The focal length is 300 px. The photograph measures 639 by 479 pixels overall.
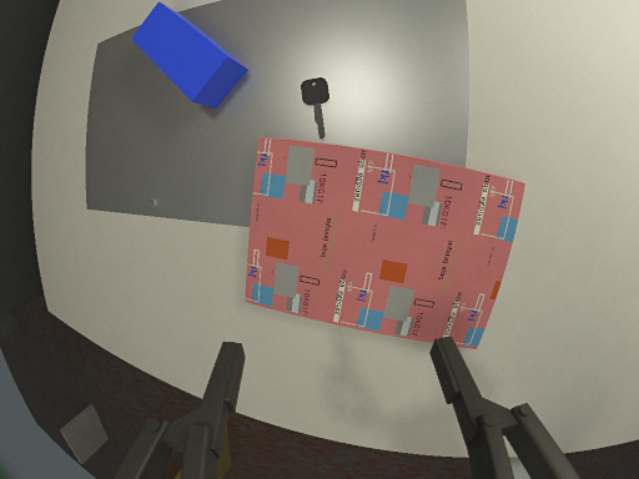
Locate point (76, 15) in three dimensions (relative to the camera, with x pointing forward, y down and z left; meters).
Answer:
(0.280, -0.376, 0.407)

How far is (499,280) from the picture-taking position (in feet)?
0.761

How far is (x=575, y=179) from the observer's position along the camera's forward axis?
0.204 meters

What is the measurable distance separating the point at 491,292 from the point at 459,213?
79 millimetres

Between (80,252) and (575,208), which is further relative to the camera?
(80,252)

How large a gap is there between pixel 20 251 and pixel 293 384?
66.0 centimetres

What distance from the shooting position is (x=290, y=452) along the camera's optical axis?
1.192 meters

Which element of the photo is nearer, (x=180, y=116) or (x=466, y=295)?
(x=466, y=295)

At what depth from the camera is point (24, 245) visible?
0.438 metres

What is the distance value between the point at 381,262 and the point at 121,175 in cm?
32.1

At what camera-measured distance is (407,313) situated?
0.258 metres

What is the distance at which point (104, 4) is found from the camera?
0.266 meters

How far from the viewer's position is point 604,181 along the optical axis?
0.641 feet

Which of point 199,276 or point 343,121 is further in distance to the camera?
point 199,276

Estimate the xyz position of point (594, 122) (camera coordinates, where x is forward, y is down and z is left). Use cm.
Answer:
(18.6, -11.2, -26.5)

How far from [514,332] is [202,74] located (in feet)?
1.256

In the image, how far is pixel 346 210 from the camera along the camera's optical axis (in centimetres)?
25.0
